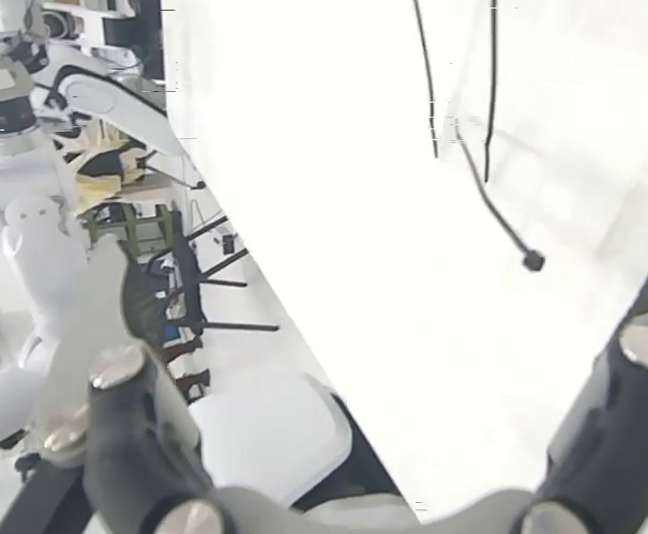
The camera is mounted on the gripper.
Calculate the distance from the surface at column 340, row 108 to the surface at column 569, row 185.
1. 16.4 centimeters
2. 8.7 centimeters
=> 1
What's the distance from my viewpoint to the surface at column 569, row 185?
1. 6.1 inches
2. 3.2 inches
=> 1
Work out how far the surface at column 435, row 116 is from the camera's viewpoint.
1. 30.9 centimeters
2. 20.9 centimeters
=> 2
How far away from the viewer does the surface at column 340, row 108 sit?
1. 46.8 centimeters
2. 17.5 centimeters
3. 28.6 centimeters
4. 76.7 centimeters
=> 3
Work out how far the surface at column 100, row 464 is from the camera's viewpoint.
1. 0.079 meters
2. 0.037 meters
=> 1
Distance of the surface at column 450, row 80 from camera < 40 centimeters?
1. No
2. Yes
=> 2
